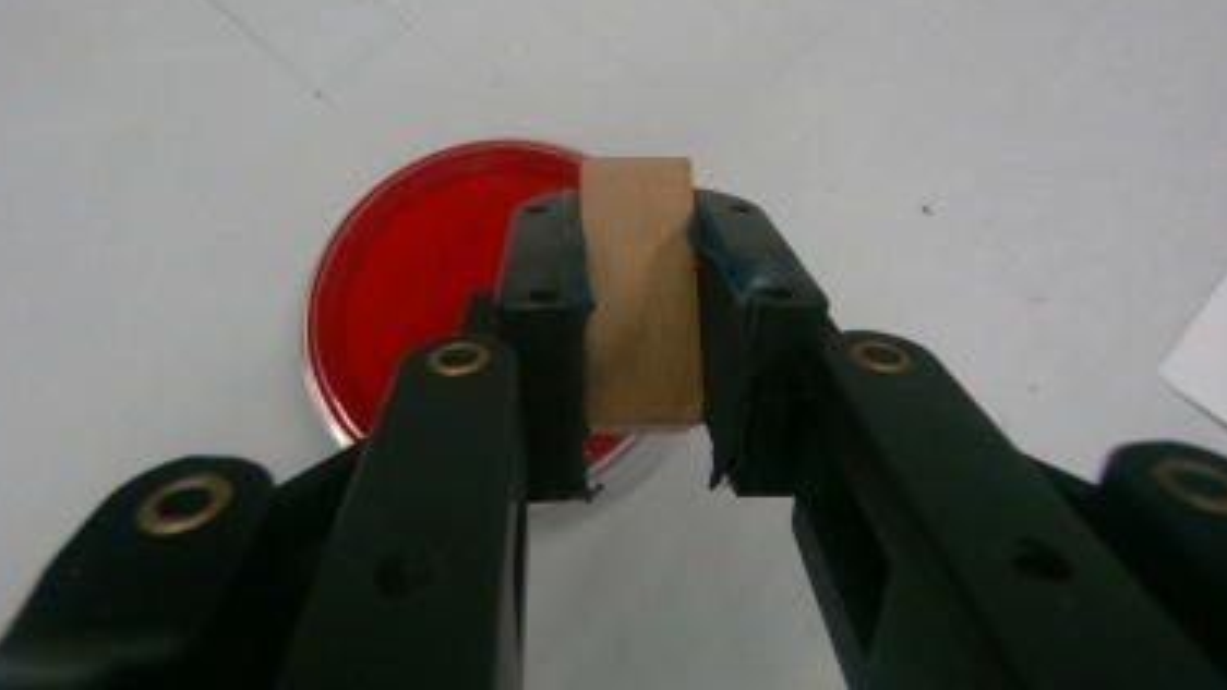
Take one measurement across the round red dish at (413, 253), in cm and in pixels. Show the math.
Physical size ≈ 6.6 cm
Edge pixels: (308, 382), (511, 142)
Apparent size = √((511 - 308)² + (382 - 142)²) = 314 px
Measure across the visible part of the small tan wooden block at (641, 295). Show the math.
Physical size ≈ 4.0 cm
Edge pixels: (637, 157), (645, 428)
Apparent size = √((645 - 637)² + (428 - 157)²) = 271 px
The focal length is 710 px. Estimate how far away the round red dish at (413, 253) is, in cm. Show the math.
Depth = focal length × physical size / apparent size = 710 × 6.6 / 314 = 14.9 cm
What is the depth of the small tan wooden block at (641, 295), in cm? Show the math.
Depth = focal length × physical size / apparent size = 710 × 4.0 / 271 = 10.5 cm
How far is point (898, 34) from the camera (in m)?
0.184
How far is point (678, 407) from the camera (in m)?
0.100
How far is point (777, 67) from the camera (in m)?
0.181
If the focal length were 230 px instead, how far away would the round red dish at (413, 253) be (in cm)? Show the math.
Depth = focal length × physical size / apparent size = 230 × 6.6 / 314 = 4.8 cm
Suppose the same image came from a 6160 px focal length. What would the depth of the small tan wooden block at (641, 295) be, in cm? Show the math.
Depth = focal length × physical size / apparent size = 6160 × 4.0 / 271 = 90.9 cm
